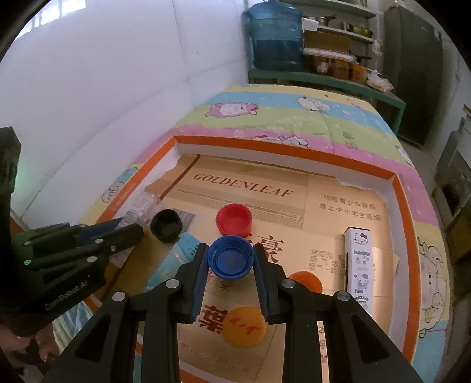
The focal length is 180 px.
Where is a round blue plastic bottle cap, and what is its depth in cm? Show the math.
Location: (230, 260)
Edge pixels: (230, 235), (230, 280)
Span in the image = 280 - 235 = 45 px
Actual span ~ 2.9 cm
Depth = focal length * actual span / span in the image = 180 * 2.9 / 45 = 11.6 cm
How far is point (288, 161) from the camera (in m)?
0.20
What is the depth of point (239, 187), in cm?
19.6
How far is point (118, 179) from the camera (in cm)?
24.2
